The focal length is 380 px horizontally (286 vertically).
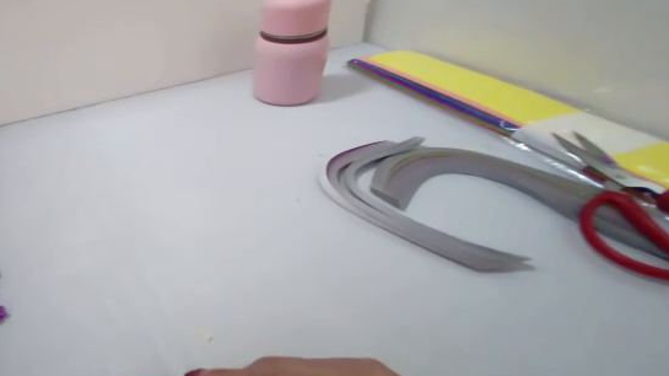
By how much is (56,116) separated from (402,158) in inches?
15.95

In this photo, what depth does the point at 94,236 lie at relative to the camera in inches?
11.52

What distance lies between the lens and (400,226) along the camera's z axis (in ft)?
1.233

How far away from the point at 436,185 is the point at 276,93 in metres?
0.205

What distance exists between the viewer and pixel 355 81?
0.564 metres

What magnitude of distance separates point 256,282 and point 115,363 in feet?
0.390

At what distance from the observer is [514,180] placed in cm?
44.2

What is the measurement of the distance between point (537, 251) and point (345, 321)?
0.517 ft

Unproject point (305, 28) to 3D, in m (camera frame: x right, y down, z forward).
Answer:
(-0.020, -0.213, 0.401)

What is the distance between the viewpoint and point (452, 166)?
44.3 cm

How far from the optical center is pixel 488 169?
1.469 feet

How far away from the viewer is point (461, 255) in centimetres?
36.5

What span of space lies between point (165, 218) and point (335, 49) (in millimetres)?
462

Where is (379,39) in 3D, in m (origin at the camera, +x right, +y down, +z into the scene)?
(0.067, -0.289, 0.631)

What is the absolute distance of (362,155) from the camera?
41.9 cm

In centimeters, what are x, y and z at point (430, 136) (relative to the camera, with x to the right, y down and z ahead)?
(8.5, -7.1, 47.5)

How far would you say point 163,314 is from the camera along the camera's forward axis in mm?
271
